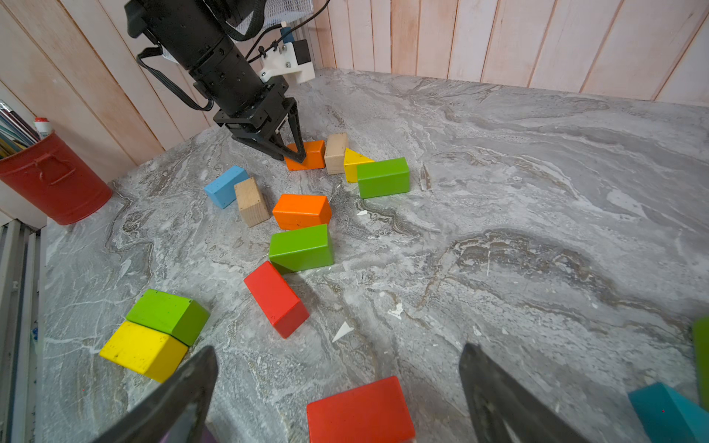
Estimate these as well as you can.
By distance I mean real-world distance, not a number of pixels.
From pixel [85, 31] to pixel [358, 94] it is 0.509m.
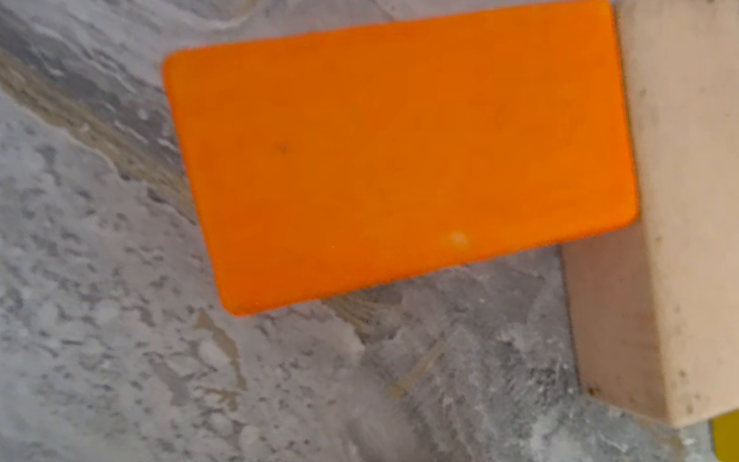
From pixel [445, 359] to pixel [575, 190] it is 0.039m.
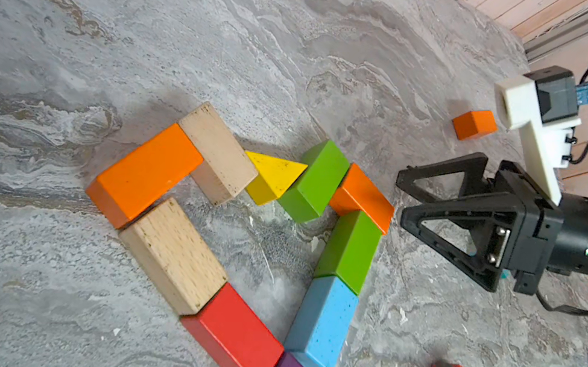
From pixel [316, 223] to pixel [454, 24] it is 0.433m.
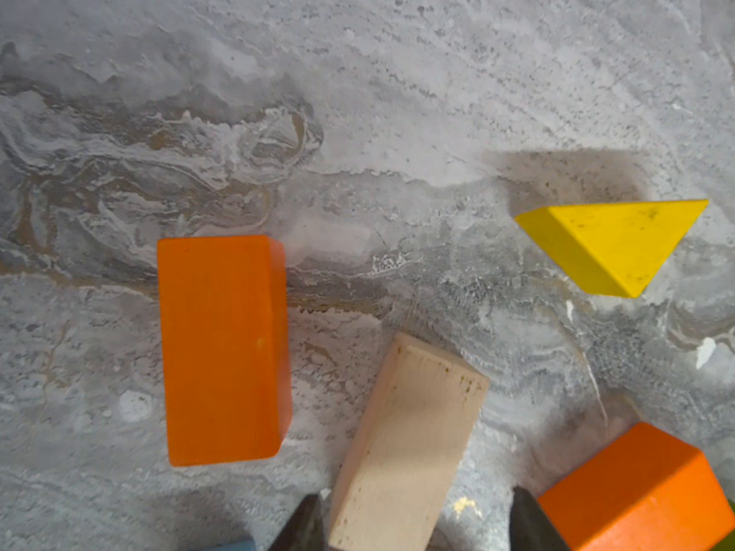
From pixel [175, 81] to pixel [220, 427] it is 0.104m.
